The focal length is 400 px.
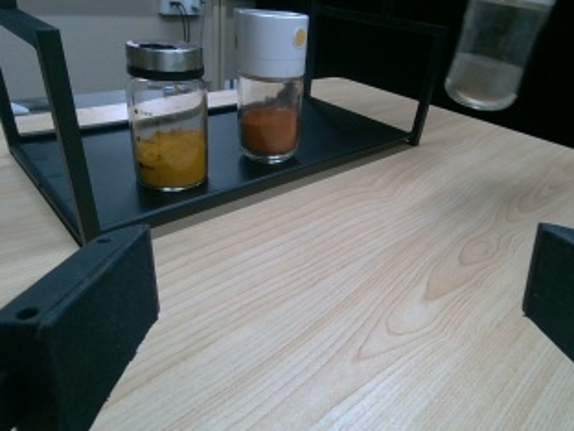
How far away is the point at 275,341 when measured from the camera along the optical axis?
223 mm

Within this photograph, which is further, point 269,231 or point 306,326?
point 269,231

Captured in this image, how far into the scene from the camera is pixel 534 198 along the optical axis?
42.4 centimetres

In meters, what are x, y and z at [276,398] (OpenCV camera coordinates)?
(-0.005, 0.088, 0.192)

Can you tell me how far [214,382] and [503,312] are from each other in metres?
0.191

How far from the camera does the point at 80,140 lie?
0.763 ft

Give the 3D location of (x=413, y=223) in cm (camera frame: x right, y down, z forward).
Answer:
(11.1, 0.7, 35.0)

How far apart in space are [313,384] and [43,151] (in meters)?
0.343

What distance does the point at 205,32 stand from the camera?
1.631 m

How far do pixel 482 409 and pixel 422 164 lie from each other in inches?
12.69

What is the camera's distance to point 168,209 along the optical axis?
1.005ft

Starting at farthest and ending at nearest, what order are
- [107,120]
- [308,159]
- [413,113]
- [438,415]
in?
[413,113] > [107,120] > [308,159] > [438,415]

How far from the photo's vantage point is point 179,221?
31.9 cm

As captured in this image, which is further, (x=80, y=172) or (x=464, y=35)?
(x=464, y=35)

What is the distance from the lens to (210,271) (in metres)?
0.270

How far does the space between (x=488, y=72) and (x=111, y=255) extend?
13.85 inches

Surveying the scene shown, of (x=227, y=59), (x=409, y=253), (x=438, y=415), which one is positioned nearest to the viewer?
(x=438, y=415)

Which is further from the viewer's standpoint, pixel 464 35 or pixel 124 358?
pixel 464 35

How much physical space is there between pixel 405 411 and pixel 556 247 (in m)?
0.138

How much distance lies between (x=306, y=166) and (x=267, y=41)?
11.9 cm

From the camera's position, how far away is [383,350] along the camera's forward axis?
223 mm

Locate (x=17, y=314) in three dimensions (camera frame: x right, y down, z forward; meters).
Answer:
(-0.039, 0.014, 0.058)

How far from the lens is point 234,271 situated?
272mm
